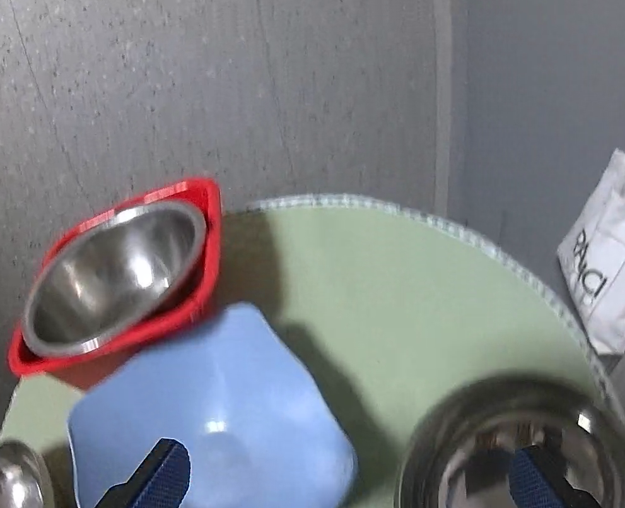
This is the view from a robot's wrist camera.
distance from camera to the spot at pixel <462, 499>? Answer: 8.0 inches
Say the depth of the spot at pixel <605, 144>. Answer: 24.3 inches
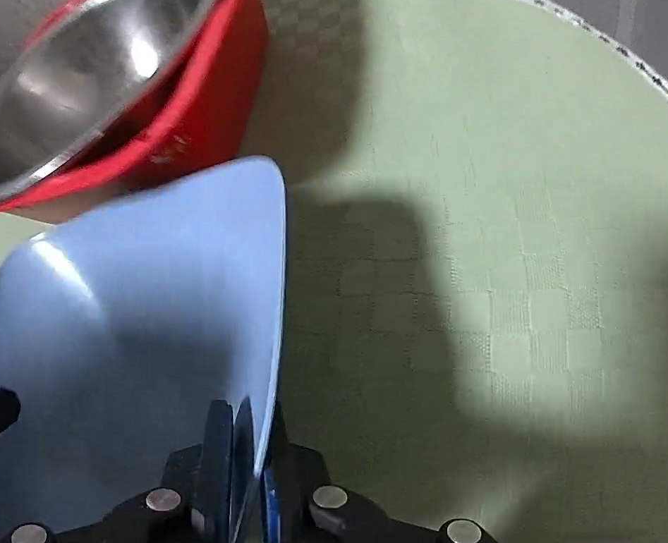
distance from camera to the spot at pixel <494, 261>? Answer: 7.2 inches
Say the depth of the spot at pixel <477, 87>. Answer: 8.5 inches
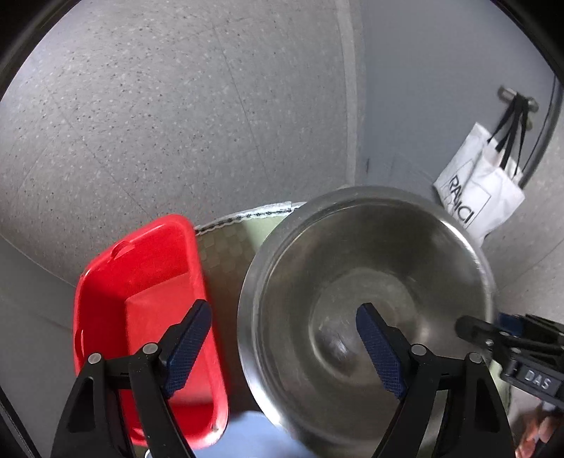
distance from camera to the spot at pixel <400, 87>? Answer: 21.6 inches
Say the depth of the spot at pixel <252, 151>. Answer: 26.6 inches
